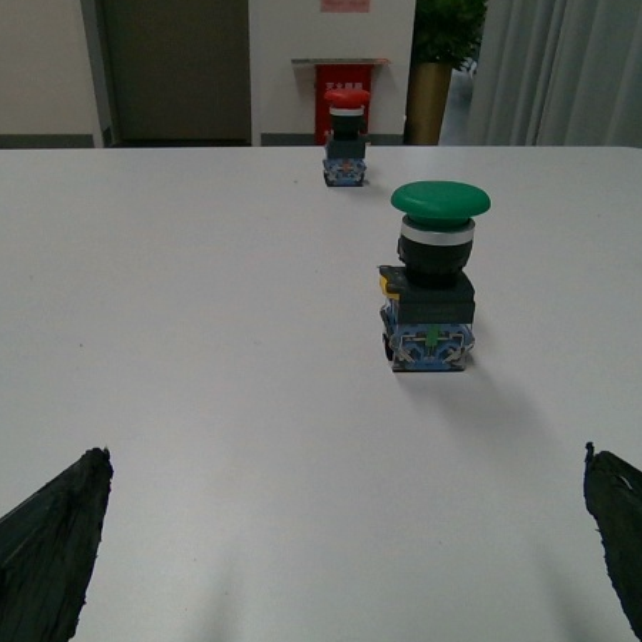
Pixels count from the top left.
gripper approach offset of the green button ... 134 millimetres
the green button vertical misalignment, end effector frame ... Up 7 millimetres
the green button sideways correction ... Right 47 millimetres
